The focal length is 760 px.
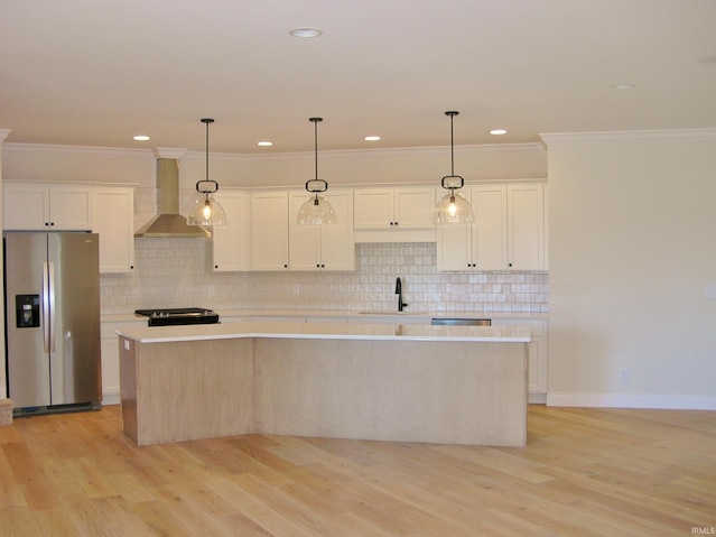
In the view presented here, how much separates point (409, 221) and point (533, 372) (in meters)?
2.00

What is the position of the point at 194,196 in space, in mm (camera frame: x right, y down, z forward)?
(-1807, -792, 8436)

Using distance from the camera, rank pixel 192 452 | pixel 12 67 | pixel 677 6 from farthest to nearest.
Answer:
1. pixel 192 452
2. pixel 12 67
3. pixel 677 6

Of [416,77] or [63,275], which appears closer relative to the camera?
[416,77]

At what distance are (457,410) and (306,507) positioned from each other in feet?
6.06

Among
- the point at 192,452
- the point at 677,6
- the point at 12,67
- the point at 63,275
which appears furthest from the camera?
the point at 63,275

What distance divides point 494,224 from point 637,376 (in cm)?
201

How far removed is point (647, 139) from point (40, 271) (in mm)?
5867

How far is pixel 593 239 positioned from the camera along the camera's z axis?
735 cm

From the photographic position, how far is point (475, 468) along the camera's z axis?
5301 mm

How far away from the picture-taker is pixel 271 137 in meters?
7.45

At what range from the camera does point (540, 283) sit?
8.02 metres

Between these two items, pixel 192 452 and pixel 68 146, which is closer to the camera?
pixel 192 452

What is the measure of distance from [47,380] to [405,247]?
12.7ft

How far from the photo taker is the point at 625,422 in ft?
21.9

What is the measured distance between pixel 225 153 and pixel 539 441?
4654 millimetres

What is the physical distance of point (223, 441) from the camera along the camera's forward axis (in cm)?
611

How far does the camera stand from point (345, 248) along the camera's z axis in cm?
823

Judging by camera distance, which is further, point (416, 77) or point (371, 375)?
point (371, 375)

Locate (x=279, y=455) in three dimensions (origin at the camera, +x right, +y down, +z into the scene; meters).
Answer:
(-0.58, 1.39, 5.66)

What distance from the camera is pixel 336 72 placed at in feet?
16.1

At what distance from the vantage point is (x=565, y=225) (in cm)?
740

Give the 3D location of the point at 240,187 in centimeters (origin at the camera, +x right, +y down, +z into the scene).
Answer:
(-131, -90, 848)
